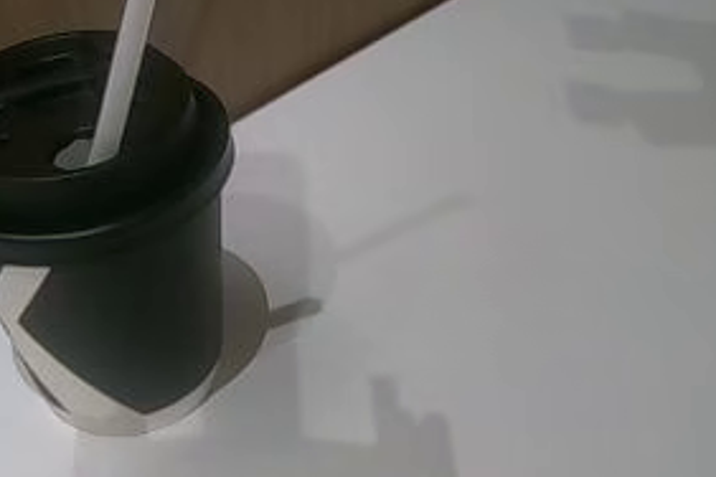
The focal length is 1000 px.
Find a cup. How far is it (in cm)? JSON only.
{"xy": [95, 262], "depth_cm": 26.4}
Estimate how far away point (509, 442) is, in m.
0.314
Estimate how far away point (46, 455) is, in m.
0.328
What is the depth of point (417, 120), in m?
0.447
